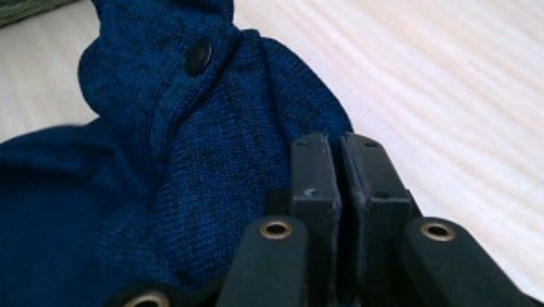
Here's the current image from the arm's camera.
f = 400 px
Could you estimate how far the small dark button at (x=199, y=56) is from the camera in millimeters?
105

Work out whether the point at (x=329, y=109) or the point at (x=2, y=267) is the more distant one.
point at (x=2, y=267)

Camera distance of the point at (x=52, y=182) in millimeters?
222

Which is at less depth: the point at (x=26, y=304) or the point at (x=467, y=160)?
point at (x=26, y=304)

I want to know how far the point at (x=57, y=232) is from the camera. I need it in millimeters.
208

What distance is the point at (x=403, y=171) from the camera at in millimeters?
232

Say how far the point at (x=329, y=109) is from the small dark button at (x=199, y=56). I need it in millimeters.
37

